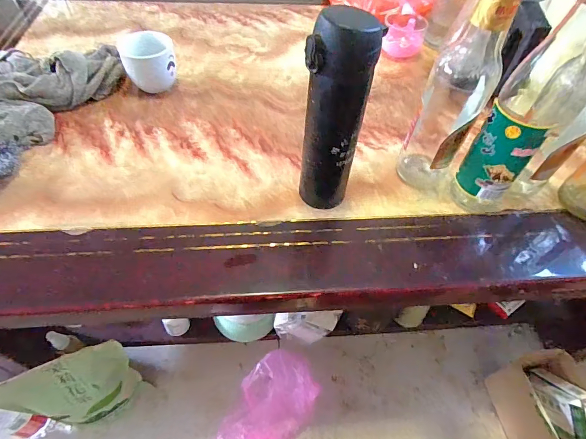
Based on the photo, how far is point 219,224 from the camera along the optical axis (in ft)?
1.405

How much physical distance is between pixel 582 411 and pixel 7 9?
1468 millimetres

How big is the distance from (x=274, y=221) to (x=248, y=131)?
6.89 inches

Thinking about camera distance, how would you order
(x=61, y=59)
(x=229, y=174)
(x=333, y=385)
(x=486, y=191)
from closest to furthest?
(x=486, y=191) → (x=229, y=174) → (x=61, y=59) → (x=333, y=385)

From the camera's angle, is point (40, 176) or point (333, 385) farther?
point (333, 385)

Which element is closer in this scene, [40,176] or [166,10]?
[40,176]

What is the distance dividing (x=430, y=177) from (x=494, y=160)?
0.097 metres

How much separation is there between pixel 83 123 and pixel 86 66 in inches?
3.95

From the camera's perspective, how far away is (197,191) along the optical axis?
1.511 ft

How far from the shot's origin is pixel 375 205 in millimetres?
459

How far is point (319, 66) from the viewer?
1.018ft

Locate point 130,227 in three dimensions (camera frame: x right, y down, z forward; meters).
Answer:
(-0.193, 0.009, 0.424)

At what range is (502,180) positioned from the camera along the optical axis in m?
0.414

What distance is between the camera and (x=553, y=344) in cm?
75.9

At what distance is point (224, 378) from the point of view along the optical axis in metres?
0.781

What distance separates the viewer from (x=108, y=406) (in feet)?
2.144

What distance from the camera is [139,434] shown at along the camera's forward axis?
716 mm

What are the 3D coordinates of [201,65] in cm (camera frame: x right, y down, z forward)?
(-16.4, -27.7, 65.0)

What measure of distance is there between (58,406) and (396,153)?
2.238 feet

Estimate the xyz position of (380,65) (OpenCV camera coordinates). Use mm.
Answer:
(167, -293, 688)

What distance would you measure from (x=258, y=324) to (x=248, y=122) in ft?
1.237

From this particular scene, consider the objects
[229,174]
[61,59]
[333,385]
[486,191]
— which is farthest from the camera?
[333,385]

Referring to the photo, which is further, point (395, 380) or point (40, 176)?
point (395, 380)
